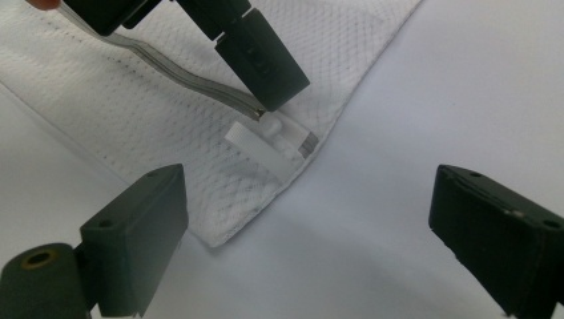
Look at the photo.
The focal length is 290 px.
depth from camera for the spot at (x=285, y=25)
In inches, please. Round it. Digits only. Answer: 9
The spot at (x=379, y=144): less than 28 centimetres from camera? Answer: yes
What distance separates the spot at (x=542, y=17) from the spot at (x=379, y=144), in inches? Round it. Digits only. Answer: 7
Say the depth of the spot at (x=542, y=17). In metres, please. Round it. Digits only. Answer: 0.22
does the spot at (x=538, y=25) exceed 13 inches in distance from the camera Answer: no
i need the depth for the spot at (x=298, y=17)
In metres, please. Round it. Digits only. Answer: 0.23
